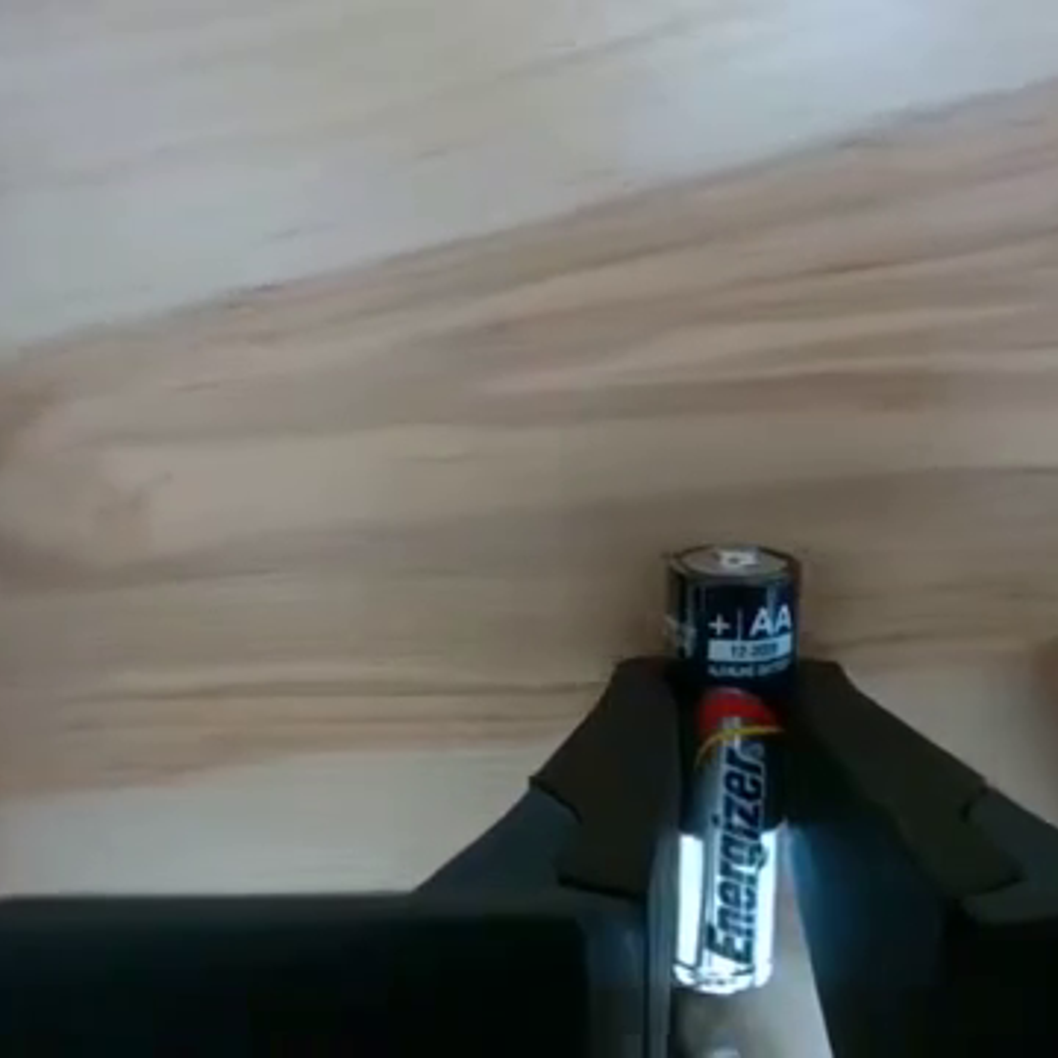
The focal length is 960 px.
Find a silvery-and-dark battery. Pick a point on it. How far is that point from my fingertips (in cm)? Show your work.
Where the fingertips would meet: at (719, 708), depth ~ 11.0 cm
Silvery-and-dark battery: at (730, 583), depth ~ 9.3 cm
Forward = object depth - fingertip depth = 9.3 - 11.0 = -1.7 cm
Right of the fingertips ~ 0.0 cm
Down from the fingertips ~ -1.5 cm
Straight-line distance = sqrt(forward**2 + right**2 + down**2) = sqrt((-1.7)**2 + 0.0**2 + (-1.5)**2) = 2.3 cm
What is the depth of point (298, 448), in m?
0.114
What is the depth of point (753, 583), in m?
0.092
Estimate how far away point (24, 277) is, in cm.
11.6
